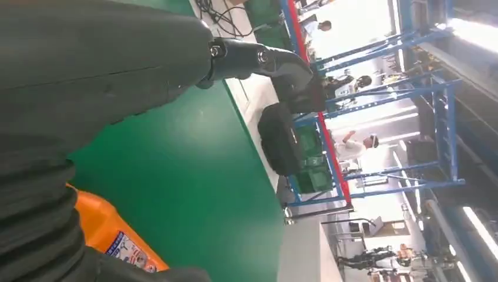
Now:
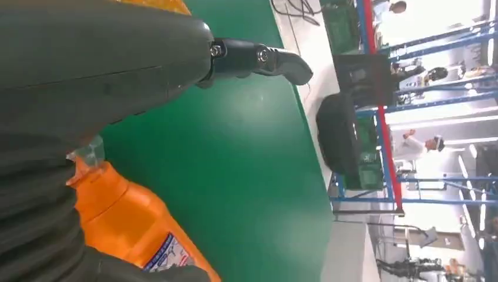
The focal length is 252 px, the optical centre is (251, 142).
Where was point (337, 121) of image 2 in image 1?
[277, 128]
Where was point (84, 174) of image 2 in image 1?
hidden
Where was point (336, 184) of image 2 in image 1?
[292, 190]
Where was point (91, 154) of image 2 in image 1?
hidden
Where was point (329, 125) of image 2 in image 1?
[270, 132]
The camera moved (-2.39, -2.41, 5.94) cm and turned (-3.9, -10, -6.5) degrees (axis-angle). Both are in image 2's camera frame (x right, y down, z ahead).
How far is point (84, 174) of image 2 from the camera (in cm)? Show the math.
Match in image 1: hidden, so can't triangulate
Depth ≈ 18.6 cm
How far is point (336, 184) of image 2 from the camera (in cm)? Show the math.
Match in image 1: (292, 190)
Lens distortion: small
Corrected for the turn = (292, 190) rotated by (3.9, 10, 6.5) degrees = (333, 181)
Shift in x = 333 - 336 = -3 px, too small to triangulate
Depth ≈ 259.2 cm
